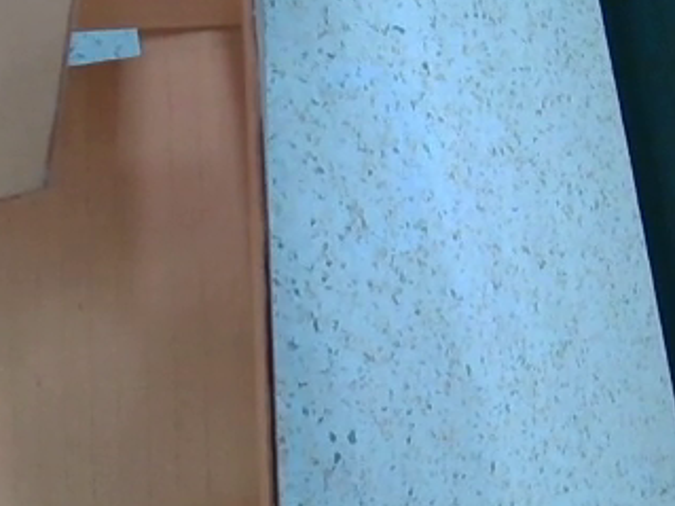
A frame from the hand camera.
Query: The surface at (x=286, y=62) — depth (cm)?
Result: 24.6 centimetres.
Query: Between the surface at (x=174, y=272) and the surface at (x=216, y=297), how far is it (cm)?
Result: 0.7 centimetres.
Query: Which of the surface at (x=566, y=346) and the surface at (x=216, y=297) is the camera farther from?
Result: The surface at (x=566, y=346).
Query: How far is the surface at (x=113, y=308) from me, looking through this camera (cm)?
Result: 11.2 centimetres.
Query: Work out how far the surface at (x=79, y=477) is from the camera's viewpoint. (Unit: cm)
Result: 11.1 centimetres.
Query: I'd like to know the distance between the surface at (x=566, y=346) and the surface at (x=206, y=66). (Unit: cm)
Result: 29.1 centimetres.
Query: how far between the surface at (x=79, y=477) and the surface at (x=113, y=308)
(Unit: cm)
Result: 2.4 centimetres.
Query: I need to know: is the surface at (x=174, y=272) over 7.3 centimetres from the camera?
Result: Yes.
